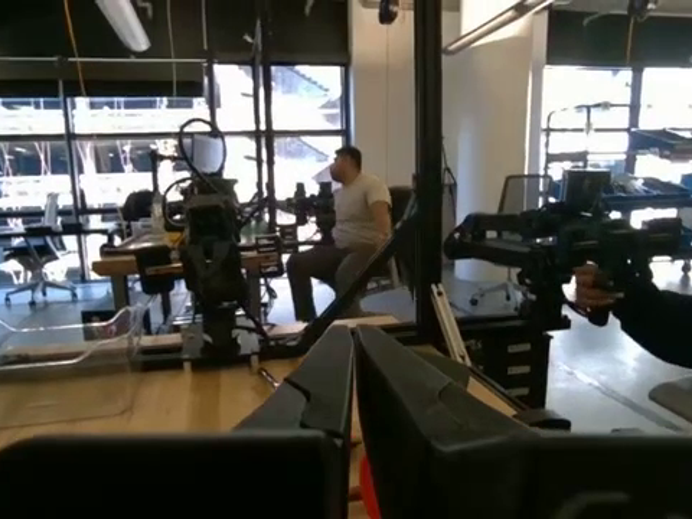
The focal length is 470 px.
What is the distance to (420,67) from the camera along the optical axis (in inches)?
29.87

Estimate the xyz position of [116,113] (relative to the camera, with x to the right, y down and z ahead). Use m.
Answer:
(-1.905, -1.212, 3.727)

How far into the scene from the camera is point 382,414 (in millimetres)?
79

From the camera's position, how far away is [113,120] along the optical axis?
12.224ft

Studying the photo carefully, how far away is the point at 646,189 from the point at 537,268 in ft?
14.251

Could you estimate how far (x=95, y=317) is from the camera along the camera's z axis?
2316 millimetres

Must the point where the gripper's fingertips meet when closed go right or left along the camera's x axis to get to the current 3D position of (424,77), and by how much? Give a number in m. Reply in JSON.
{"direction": "right", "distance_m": 0.122}

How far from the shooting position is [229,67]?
380.7 cm

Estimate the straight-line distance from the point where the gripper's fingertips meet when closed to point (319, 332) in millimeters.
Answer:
681

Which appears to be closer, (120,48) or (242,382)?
(242,382)

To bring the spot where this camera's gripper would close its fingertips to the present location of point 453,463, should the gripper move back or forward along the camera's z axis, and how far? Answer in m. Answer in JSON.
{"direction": "back", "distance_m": 0.057}

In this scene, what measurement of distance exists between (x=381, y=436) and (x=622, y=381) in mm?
3173

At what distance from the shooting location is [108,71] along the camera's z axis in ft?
12.145

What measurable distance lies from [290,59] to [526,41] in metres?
2.052

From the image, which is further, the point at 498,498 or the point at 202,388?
the point at 202,388

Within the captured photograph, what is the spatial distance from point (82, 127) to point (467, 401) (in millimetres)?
4365

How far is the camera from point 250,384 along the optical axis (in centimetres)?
67.5

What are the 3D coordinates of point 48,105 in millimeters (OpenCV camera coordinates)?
(-2426, -1252, 3618)

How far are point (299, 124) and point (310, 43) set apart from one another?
0.697 meters

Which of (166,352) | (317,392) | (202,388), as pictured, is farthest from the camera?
(166,352)

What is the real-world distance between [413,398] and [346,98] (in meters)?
4.354

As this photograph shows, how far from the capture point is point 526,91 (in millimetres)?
4176

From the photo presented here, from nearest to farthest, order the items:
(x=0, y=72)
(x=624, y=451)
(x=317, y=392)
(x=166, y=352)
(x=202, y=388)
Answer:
(x=624, y=451) → (x=317, y=392) → (x=202, y=388) → (x=166, y=352) → (x=0, y=72)

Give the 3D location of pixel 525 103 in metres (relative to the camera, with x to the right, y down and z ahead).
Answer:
(1.557, -1.365, 4.189)

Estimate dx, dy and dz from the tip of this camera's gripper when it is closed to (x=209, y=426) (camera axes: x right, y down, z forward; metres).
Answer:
(-0.169, 0.184, 0.448)

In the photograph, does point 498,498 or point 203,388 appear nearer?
point 498,498

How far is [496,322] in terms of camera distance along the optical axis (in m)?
0.880
